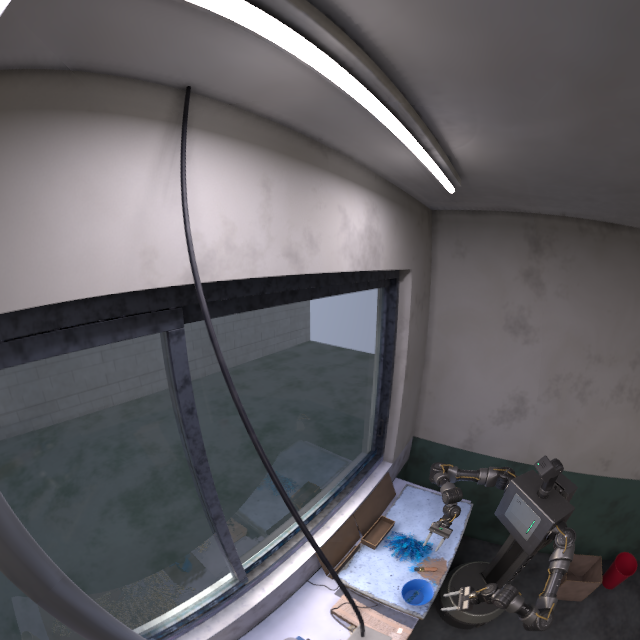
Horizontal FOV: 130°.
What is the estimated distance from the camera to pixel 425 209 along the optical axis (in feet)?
5.035

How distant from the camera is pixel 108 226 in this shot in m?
0.342

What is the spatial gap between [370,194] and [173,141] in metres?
0.752

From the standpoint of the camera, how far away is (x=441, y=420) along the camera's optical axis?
183.3cm

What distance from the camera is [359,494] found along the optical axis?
1.416 metres

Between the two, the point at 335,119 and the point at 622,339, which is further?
the point at 622,339

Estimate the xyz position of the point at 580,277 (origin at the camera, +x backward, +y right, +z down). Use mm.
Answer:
(-1136, 1510, -246)

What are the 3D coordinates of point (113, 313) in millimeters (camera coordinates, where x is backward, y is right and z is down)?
(-425, -380, -12)

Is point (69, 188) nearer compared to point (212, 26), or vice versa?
point (212, 26)

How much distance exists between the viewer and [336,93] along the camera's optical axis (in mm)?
443

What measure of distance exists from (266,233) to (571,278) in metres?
1.680

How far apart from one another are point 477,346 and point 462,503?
3.446 ft

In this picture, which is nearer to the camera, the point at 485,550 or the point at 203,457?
the point at 203,457

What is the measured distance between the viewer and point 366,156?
814 mm

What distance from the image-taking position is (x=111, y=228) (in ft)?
1.137

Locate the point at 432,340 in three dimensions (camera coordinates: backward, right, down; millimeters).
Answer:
(-1802, 758, 138)

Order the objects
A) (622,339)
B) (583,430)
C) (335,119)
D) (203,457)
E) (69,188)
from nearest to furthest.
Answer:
1. (69,188)
2. (335,119)
3. (203,457)
4. (622,339)
5. (583,430)

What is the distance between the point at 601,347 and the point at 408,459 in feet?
5.449

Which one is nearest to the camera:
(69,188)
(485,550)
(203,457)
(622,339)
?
(69,188)

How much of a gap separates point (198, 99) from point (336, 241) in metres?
0.559

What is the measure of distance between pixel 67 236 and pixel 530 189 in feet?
4.749

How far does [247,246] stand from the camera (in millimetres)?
579

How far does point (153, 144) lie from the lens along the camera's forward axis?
0.366 metres
